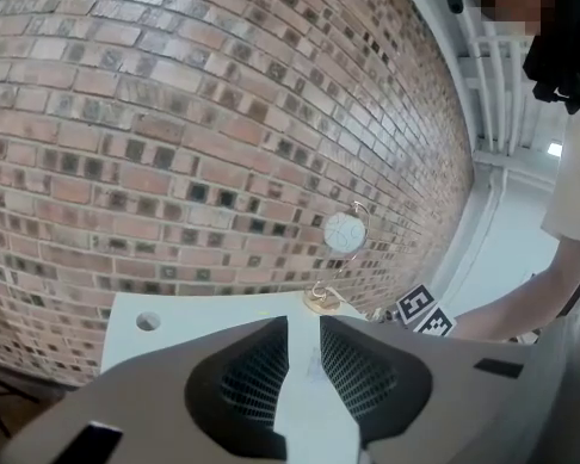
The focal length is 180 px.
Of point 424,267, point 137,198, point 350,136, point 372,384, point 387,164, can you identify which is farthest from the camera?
point 424,267

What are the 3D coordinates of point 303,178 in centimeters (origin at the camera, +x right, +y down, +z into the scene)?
(4.3, -17.3, 56.1)

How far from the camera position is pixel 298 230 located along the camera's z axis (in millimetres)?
639

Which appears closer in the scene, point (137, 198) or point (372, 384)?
point (372, 384)

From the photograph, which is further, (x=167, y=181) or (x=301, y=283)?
(x=301, y=283)

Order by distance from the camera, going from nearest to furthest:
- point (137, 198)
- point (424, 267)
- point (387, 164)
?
point (137, 198), point (387, 164), point (424, 267)

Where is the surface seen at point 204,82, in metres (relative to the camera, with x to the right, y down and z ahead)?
(-0.206, -0.346, 0.326)

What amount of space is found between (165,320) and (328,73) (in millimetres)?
835

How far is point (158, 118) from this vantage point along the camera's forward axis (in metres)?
0.32

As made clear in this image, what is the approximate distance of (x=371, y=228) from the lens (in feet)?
2.86

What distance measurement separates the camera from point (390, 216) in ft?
3.04

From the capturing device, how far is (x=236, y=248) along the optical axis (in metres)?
0.55

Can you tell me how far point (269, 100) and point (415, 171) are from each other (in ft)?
3.14

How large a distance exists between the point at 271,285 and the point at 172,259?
0.36 metres

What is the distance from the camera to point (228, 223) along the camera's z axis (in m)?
0.50

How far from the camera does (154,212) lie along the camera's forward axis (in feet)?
1.30

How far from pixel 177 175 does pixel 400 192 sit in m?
1.03

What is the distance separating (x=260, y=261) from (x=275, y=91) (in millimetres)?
525

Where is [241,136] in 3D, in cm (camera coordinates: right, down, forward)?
(-12.7, -24.5, 42.3)

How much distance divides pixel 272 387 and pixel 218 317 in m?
0.44

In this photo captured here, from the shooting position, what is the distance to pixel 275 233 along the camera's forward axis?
594mm

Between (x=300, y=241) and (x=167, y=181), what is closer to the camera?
(x=167, y=181)

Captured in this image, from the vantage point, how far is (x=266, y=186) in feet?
1.69
